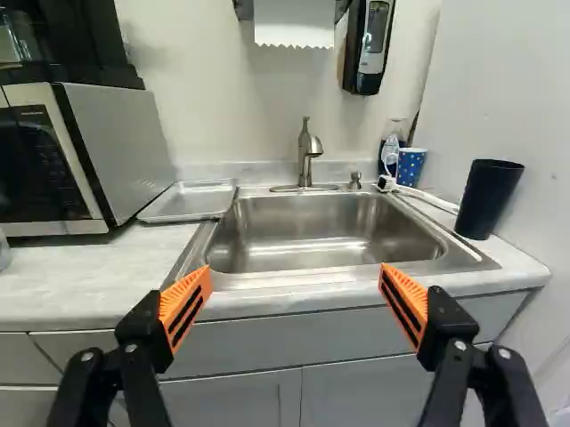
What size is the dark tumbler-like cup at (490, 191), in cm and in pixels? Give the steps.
Actual span ≈ 18.1 cm
Edges: (477, 239), (499, 160)
Apparent span = √((499 − 477)² + (239 − 160)²) = 82 px
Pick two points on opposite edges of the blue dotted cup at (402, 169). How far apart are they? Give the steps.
Actual span ≈ 12.6 cm
Edges: (399, 184), (407, 148)
Apparent span = √((407 − 399)² + (184 − 148)²) = 37 px
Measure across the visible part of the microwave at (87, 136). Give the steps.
Actual span ≈ 30.3 cm
Edges: (87, 84), (87, 233)
Apparent span = 233 − 84 = 149 px
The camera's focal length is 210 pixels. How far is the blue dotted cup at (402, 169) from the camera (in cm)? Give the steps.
Depth = focal length × actual span ÷ apparent span = 210 × 12.6 ÷ 37 = 71.5 cm
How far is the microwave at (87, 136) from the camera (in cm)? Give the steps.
Depth = focal length × actual span ÷ apparent span = 210 × 30.3 ÷ 149 = 42.7 cm
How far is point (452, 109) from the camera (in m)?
0.614
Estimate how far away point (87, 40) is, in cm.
42.5
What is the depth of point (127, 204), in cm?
52.1
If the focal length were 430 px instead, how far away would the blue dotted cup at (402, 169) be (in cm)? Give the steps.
Depth = focal length × actual span ÷ apparent span = 430 × 12.6 ÷ 37 = 146.4 cm
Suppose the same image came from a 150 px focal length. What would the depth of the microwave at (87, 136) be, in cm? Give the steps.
Depth = focal length × actual span ÷ apparent span = 150 × 30.3 ÷ 149 = 30.5 cm
